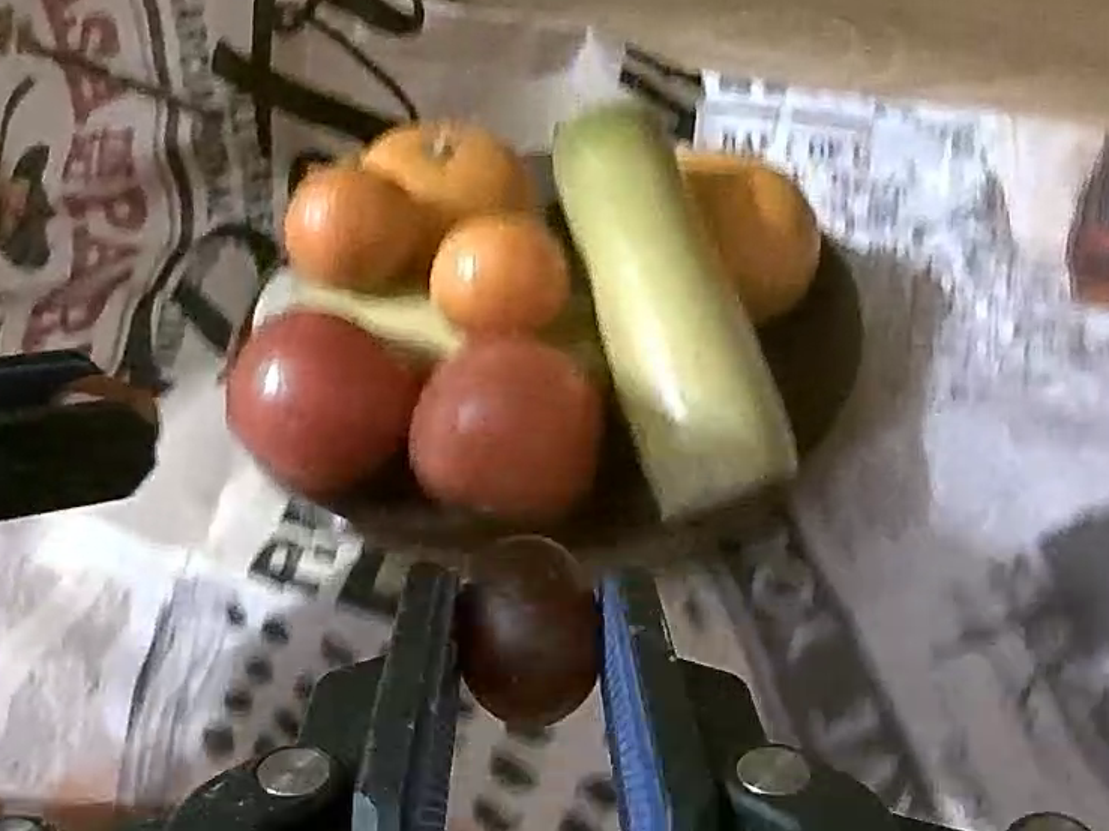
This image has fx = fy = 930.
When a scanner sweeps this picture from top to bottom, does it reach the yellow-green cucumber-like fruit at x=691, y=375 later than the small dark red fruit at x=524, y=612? no
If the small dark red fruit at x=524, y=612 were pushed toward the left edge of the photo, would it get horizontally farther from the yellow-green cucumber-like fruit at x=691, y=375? yes
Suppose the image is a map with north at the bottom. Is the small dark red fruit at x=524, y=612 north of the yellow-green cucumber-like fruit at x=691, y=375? yes
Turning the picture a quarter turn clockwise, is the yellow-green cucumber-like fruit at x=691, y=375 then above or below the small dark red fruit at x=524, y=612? below
